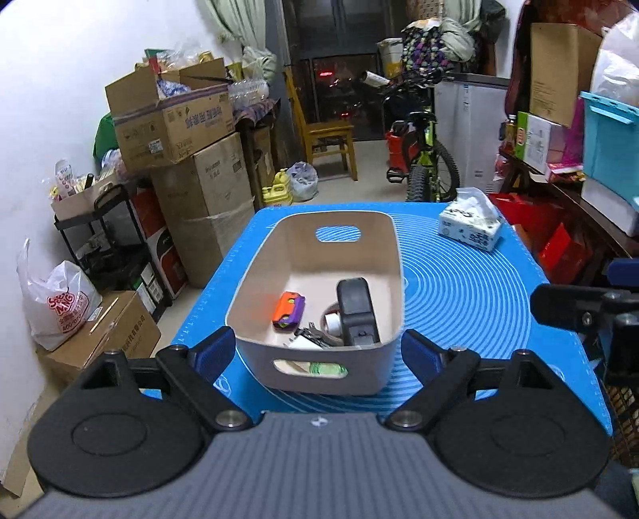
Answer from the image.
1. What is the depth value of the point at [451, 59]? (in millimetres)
Roughly 1517 millimetres from the viewpoint.
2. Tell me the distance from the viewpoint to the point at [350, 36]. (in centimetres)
Roughly 247.8 centimetres from the viewpoint.
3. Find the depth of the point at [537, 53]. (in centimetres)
Around 72.7 centimetres.
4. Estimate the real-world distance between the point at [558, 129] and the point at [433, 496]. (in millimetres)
That's roughly 1230 millimetres.
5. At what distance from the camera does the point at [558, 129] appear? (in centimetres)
Estimated at 75.5 centimetres.
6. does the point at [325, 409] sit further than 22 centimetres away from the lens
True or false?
True
